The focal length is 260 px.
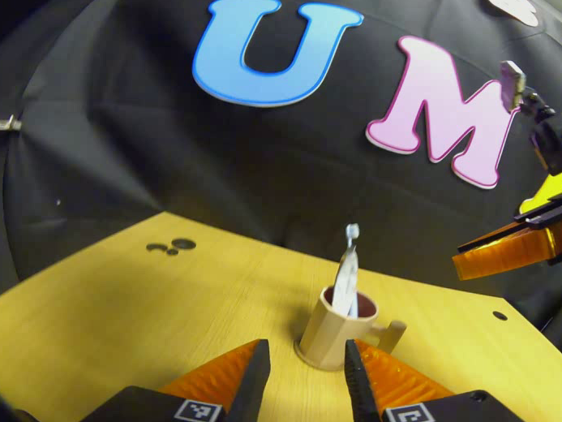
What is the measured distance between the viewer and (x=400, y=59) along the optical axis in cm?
40.0

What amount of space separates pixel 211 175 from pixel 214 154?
2.38 inches

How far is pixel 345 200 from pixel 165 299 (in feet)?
1.388

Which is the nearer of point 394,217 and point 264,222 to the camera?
point 394,217

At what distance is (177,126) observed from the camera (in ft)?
1.716

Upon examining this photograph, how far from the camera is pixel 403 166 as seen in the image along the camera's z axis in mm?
495

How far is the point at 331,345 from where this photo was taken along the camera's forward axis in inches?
10.75

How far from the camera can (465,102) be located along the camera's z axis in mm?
408

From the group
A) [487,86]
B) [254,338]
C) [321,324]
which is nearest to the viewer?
[321,324]

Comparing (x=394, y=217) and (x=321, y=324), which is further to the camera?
(x=394, y=217)

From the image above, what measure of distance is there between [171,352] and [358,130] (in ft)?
1.721

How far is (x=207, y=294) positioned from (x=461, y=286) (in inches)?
27.33

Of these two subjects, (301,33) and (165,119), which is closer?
(301,33)

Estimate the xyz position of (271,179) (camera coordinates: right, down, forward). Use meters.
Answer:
(-0.022, -0.078, 0.570)

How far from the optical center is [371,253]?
611 millimetres

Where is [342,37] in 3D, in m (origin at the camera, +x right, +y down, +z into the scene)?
(0.107, -0.398, 0.400)

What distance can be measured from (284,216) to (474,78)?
0.588 m

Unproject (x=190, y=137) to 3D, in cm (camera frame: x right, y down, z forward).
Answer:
(-20.4, -18.7, 53.7)

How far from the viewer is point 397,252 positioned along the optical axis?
1.941ft

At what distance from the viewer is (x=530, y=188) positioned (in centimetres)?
44.8

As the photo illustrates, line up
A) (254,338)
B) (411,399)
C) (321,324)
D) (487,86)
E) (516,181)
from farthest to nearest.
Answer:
1. (516,181)
2. (487,86)
3. (254,338)
4. (321,324)
5. (411,399)

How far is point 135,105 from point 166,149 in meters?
0.153

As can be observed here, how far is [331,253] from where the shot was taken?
0.642 metres
